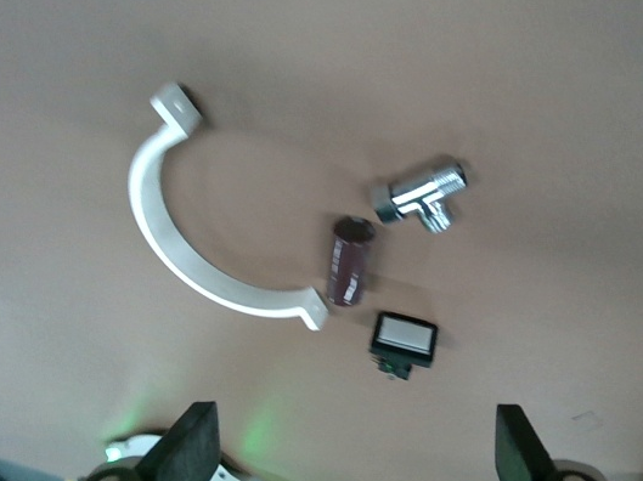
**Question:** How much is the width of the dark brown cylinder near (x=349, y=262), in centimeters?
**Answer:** About 2.3cm

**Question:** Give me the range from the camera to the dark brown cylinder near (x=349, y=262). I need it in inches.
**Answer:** About 12.6in

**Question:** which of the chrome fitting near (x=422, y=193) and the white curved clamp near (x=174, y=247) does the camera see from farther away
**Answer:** The white curved clamp

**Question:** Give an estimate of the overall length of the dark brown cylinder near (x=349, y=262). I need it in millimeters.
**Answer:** About 66mm

